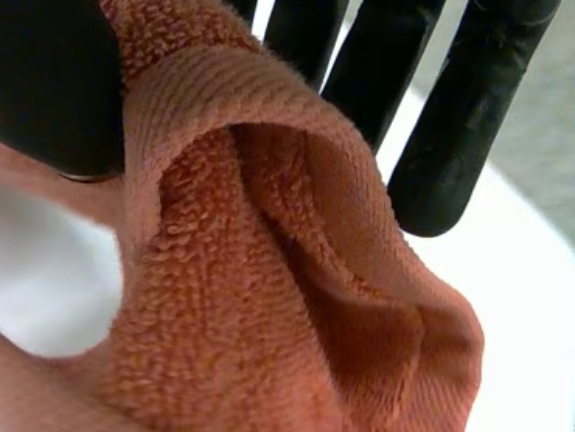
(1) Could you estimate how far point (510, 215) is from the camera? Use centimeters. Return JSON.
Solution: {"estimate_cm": 67.8}
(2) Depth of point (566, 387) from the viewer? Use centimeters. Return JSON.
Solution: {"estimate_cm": 53.1}
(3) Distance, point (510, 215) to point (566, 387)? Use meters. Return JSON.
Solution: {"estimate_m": 0.207}
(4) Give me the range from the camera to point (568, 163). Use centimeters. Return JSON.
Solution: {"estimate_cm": 66.5}
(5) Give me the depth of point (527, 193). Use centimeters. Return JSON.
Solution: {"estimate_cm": 69.5}
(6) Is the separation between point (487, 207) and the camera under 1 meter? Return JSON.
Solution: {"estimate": true}
